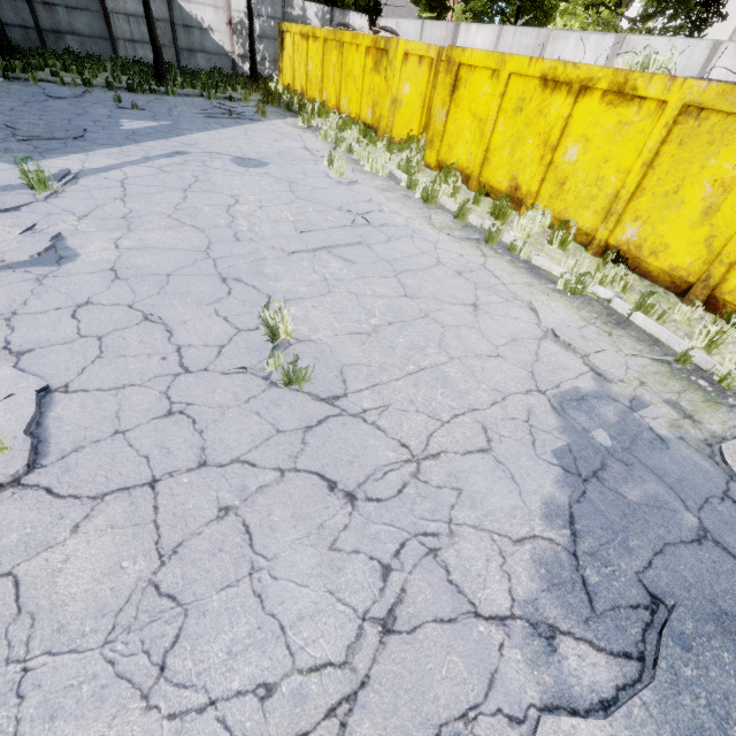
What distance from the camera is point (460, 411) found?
3.37m

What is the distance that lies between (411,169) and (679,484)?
796 cm

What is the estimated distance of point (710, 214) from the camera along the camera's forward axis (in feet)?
17.5

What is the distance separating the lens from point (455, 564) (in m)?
2.34

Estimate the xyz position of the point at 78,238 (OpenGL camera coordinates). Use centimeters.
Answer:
(-377, 169, -480)

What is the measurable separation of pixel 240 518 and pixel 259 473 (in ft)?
1.11

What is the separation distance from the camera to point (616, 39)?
11.8 m

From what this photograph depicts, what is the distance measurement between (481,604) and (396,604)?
52cm

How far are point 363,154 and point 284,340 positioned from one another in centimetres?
799

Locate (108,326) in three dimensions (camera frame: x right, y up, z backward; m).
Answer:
(-2.54, 0.41, -3.60)

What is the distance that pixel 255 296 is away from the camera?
4.34 meters

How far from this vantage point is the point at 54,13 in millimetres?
16969

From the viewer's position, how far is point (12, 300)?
3.69 m

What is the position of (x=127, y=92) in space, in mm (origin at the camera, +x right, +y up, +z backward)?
(-8480, 9695, -12953)

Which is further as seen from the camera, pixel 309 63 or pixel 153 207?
pixel 309 63

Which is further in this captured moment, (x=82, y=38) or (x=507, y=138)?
(x=82, y=38)

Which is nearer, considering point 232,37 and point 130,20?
point 130,20

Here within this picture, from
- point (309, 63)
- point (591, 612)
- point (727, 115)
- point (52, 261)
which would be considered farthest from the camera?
point (309, 63)

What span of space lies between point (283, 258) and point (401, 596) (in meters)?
4.38

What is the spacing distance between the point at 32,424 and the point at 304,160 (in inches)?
343

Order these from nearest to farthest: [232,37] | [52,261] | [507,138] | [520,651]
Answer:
[520,651], [52,261], [507,138], [232,37]

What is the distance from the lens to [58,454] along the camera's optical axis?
2531 millimetres

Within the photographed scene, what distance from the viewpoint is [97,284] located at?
13.4ft
